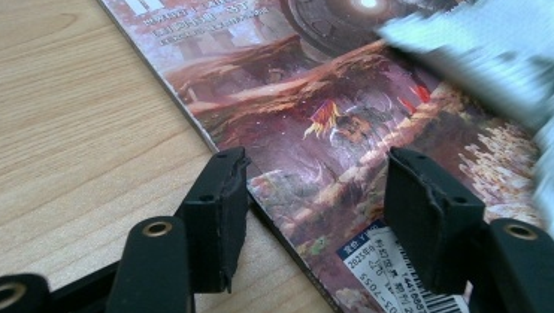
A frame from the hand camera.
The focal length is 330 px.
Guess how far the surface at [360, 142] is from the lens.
4.4 inches
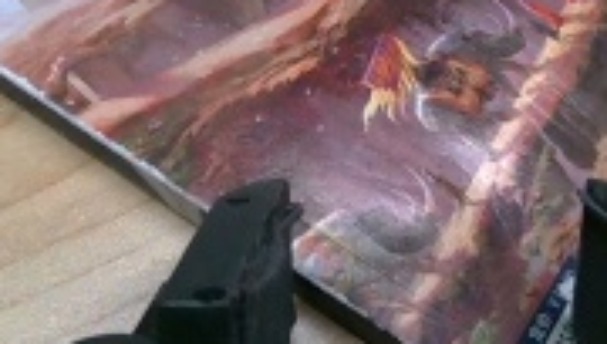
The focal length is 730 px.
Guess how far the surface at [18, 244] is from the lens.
4.5 inches
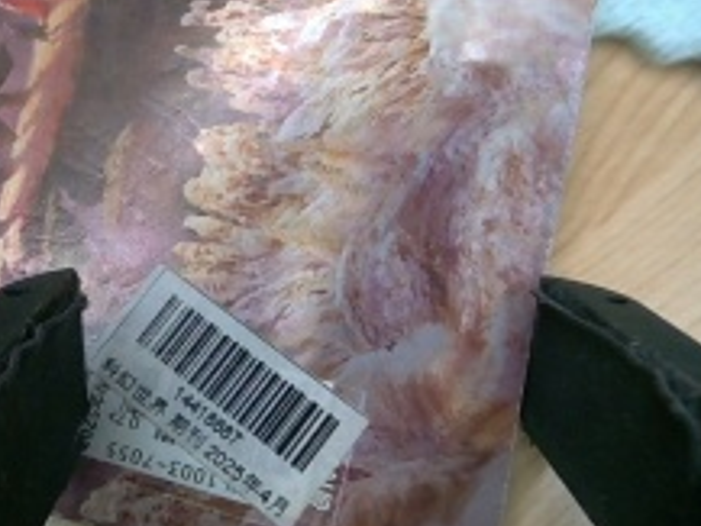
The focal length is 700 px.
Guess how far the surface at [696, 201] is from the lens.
4.9 inches
